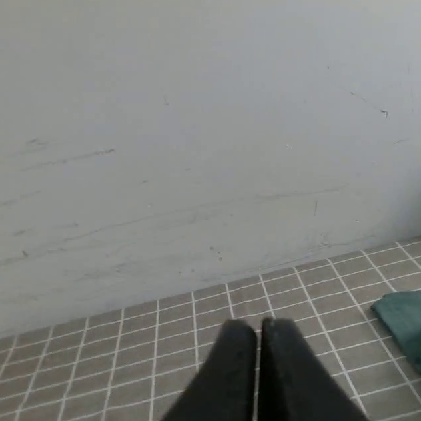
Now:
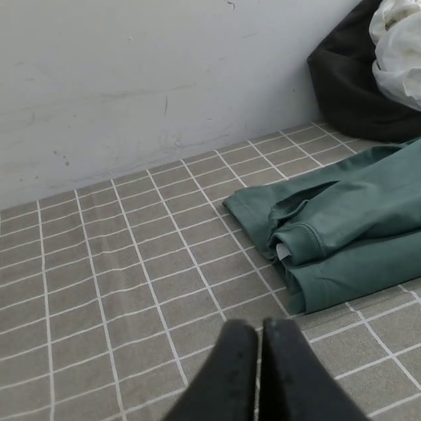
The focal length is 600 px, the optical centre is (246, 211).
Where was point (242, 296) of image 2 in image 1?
[393, 410]
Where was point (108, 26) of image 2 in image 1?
[267, 134]
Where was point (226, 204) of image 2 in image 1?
[375, 308]
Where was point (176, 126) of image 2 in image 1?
[324, 226]
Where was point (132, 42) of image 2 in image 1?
[287, 148]
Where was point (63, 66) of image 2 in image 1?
[224, 170]
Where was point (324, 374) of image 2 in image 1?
on the gripper
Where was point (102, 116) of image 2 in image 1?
[256, 215]
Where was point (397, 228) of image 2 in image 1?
out of view
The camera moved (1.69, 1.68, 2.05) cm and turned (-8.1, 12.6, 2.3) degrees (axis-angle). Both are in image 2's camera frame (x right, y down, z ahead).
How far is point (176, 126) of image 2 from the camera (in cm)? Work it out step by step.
In image 1: (324, 226)
Lens distortion: small
With the camera's turn undone = (324, 226) rotated by (8.1, -12.6, -2.3) degrees = (190, 140)
Disparity in x = 190 - 176 = 14 px
Pixels from centre = 190 - 246 = -56 px
Depth = (focal length * move right - pixels from centre * move ahead) / disparity = (600 * 1.69 - (-56) * 2.05) / 14 = (1014 - (-114.8)) / 14 = 1128.8 / 14 = 80.6 cm
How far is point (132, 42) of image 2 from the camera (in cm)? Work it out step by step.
In image 1: (287, 148)
Lens distortion: small
With the camera's turn undone = (287, 148) rotated by (8.1, -12.6, -2.3) degrees = (149, 60)
Disparity in y = 60 - 42 = 18 px
Pixels from centre = 60 - 211 = -151 px
Depth = (focal length * move down - pixels from centre * move ahead) / disparity = (600 * 1.68 - (-151) * 2.05) / 18 = (1008 - (-309.55)) / 18 = 1317.55 / 18 = 73.2 cm
